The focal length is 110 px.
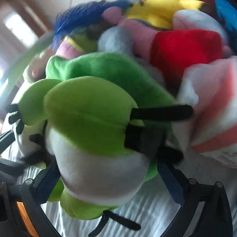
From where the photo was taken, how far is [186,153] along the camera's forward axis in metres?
0.121

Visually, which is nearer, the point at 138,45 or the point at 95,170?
the point at 95,170

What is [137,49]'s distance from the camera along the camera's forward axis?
0.134 m

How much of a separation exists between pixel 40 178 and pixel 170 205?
144 mm

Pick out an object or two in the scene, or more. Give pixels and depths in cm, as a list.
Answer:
- red plush (186, 49): 9.0 cm

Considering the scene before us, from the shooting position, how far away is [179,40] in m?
0.095

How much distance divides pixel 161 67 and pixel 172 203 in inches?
6.90

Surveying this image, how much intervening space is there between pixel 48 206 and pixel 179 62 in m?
0.316

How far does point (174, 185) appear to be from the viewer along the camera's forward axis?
6.8 cm

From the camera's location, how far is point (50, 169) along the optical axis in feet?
0.242

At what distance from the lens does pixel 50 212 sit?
5.07 inches

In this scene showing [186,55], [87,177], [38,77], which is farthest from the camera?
[38,77]

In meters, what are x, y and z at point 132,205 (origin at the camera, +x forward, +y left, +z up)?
(0.112, -0.021, -0.110)

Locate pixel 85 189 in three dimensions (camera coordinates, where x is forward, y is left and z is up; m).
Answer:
(0.068, 0.023, -0.053)

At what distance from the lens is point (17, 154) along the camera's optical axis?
0.233 metres

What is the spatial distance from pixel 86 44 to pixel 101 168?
174 millimetres

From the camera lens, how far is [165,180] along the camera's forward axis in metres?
0.082

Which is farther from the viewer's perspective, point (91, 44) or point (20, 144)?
point (91, 44)
